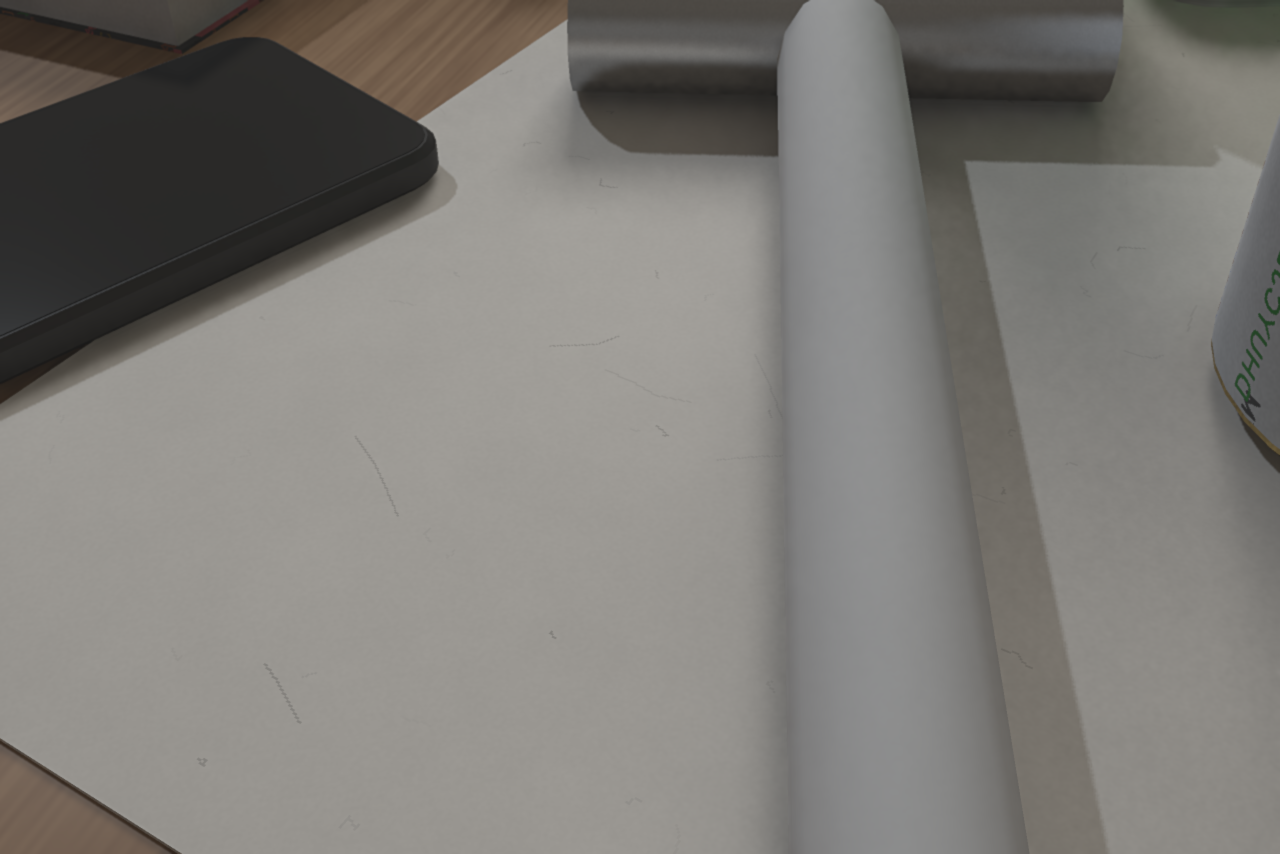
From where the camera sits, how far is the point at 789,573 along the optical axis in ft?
0.577

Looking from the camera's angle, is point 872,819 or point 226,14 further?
point 226,14

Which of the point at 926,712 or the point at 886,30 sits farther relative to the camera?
the point at 886,30

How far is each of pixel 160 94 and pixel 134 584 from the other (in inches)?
5.14

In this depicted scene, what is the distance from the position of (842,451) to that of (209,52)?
18.9 cm

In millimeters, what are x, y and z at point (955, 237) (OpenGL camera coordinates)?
(58, 35, -260)

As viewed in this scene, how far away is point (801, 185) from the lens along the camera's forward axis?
234mm

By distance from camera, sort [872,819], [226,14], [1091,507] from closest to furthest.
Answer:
[872,819] → [1091,507] → [226,14]

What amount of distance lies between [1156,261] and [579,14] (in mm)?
122

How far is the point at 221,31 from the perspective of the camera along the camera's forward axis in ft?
1.082

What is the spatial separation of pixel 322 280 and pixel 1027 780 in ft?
0.486

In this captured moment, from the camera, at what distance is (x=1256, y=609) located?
19.1 cm

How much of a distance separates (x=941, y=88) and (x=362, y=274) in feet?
0.408

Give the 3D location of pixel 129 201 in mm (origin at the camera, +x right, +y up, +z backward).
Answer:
(-93, 41, -257)

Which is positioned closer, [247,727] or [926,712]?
[926,712]

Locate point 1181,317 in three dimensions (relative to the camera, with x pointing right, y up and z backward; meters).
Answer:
(0.092, 0.019, -0.241)

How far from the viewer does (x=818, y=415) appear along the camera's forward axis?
18.8cm

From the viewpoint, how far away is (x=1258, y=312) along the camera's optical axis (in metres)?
0.207

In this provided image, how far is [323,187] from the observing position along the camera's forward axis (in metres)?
0.260

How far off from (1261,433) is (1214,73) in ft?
0.419

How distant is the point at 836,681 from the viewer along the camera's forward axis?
153 mm

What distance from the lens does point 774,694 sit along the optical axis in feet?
0.594

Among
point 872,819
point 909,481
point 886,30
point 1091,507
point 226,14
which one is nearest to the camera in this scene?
point 872,819
